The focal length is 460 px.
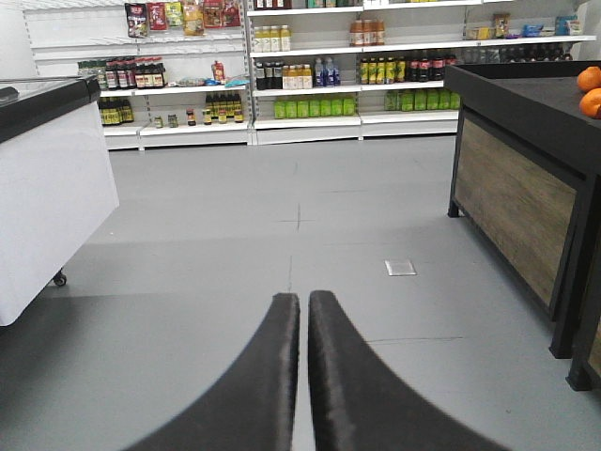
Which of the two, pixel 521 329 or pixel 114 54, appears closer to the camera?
pixel 521 329

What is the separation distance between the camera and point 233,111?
4.00m

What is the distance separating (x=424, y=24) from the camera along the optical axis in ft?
13.00

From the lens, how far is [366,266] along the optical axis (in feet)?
6.64

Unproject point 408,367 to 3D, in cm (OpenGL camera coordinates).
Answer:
(33.6, -48.2, -144.5)

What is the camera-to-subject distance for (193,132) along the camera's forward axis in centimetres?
394.1

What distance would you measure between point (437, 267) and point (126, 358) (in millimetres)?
1259

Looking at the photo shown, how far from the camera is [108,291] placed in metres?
1.93

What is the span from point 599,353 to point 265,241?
145.3cm

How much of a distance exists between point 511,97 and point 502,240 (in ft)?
1.85

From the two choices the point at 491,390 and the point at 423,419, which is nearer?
the point at 423,419

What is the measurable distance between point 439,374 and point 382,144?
8.591ft

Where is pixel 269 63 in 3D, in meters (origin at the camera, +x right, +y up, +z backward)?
(-0.244, 1.247, -3.917)

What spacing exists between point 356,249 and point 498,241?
0.61 meters

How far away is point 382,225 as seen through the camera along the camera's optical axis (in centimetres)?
239.1

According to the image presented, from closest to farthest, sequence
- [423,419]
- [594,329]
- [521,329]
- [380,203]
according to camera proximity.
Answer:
[423,419] < [594,329] < [521,329] < [380,203]

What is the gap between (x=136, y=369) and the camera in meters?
1.50

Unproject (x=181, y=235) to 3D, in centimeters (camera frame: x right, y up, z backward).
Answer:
(-60.2, -12.2, -239.4)

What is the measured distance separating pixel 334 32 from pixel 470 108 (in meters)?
2.23

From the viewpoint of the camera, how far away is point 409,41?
402.3cm

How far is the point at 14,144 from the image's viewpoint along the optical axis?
1232 mm

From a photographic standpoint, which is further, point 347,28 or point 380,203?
point 347,28

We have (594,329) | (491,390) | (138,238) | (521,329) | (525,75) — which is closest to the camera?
(594,329)
